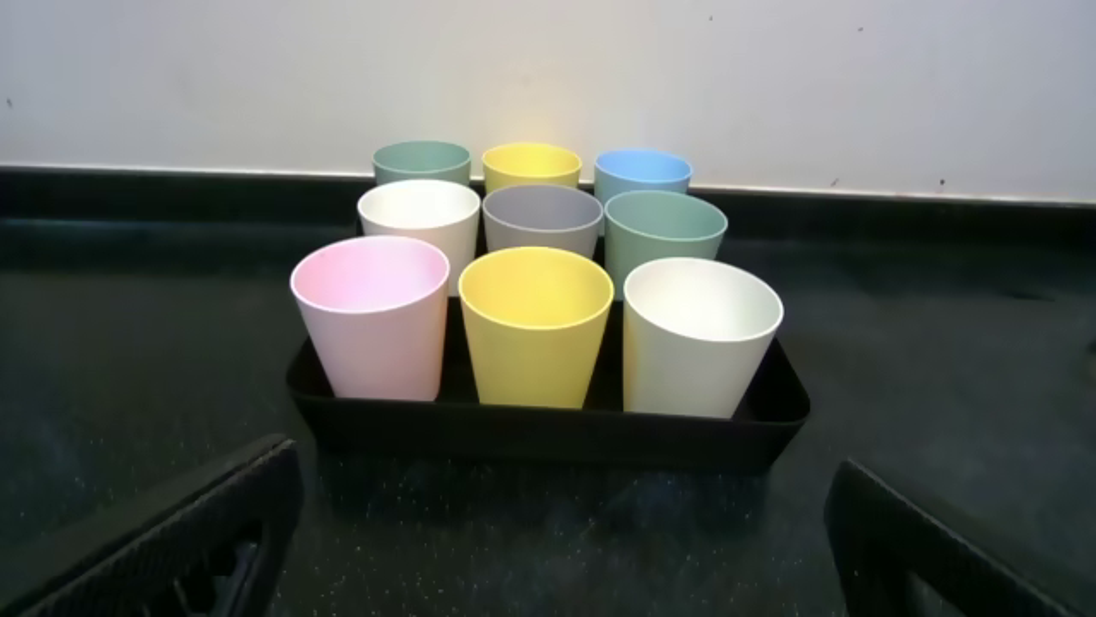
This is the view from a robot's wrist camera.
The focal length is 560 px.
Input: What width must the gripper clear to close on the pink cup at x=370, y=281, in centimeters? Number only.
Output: 6.6
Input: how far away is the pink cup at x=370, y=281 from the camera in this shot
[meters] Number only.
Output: 0.303
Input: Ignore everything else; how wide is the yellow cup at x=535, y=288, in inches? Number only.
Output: 2.5
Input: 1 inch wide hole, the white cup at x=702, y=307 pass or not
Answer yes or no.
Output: No.
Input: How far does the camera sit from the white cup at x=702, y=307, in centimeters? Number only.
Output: 29.8
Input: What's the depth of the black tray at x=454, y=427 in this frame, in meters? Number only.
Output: 0.275
